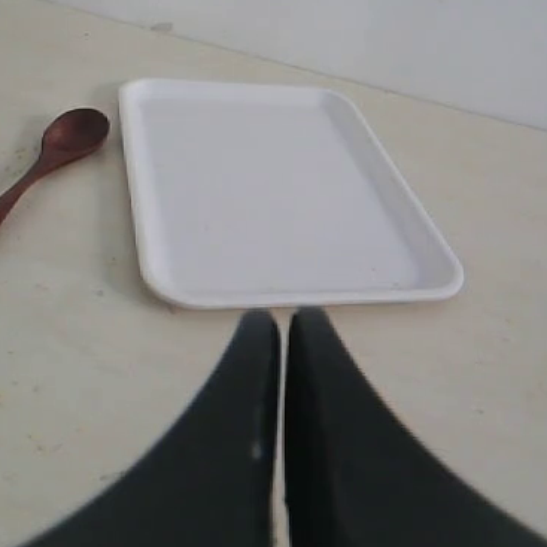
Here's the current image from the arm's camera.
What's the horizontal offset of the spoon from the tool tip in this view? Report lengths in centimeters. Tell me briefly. Probably 15.6 cm to the left.
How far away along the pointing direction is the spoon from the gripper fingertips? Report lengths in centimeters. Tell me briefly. Roughly 30.2 cm ahead of the tips.
